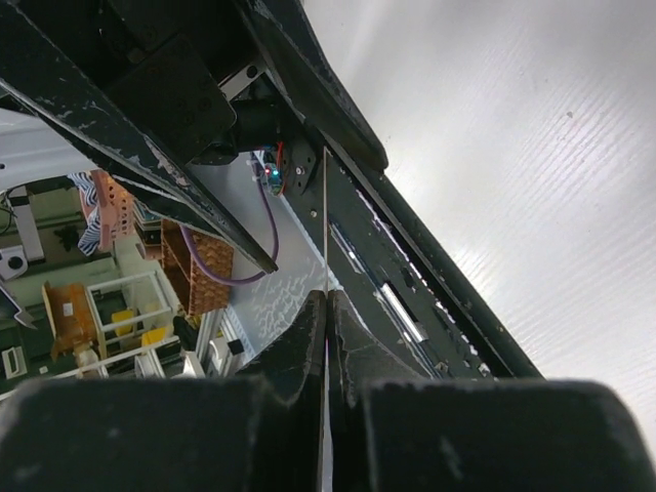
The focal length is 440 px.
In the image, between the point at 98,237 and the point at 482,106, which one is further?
the point at 98,237

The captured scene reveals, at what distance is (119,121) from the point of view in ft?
0.480

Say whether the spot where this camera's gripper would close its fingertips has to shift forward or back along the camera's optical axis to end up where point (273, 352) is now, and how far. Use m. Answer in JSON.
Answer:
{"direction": "back", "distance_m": 0.058}

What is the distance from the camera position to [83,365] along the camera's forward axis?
13.611 feet

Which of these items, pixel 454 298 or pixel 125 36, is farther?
pixel 454 298

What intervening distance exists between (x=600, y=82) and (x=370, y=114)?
0.686 ft

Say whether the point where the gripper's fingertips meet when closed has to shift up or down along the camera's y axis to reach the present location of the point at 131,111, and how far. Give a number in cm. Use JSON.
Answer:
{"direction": "up", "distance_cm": 7.1}

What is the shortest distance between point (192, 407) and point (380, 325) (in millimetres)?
468

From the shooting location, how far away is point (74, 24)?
0.498 feet

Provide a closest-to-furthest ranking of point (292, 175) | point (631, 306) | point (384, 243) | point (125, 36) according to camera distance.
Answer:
point (125, 36)
point (631, 306)
point (384, 243)
point (292, 175)

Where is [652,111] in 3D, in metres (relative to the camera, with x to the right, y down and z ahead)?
(0.179, -0.075, 0.242)

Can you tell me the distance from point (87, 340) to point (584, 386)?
497.8 cm

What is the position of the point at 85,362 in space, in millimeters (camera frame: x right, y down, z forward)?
(-2288, 1099, 4167)

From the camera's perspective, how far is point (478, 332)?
381mm

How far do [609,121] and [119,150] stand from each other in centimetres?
26.6

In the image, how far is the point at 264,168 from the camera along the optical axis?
600 mm

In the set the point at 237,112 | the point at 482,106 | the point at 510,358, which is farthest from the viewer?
the point at 237,112

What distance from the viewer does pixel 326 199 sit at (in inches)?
20.39

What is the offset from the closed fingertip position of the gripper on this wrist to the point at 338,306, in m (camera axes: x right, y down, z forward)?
(0.004, 0.000, -0.026)

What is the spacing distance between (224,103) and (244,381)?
18.3cm

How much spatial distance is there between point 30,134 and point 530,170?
1.410 feet

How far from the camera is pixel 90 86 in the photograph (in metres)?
0.142

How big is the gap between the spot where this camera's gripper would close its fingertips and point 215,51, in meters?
0.116

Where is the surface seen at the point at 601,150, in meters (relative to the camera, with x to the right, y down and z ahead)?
(0.167, -0.058, 0.267)

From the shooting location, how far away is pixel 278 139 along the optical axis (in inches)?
21.62

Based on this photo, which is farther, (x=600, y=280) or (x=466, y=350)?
(x=466, y=350)

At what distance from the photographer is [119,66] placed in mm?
166
